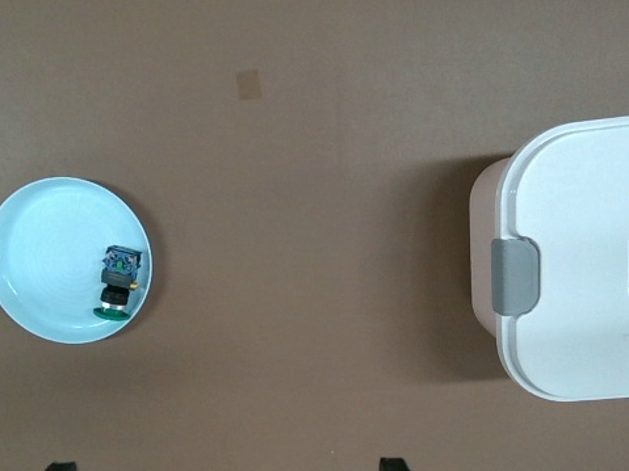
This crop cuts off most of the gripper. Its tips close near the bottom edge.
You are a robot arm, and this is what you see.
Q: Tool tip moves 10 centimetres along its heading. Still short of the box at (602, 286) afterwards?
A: Yes
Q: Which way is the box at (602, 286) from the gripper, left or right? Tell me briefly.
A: Measured against the claw, the box at (602, 286) lies right.
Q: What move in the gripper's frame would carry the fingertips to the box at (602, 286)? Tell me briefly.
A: You'd move 29.1 centimetres right, 3.2 centimetres up and 25.9 centimetres forward.
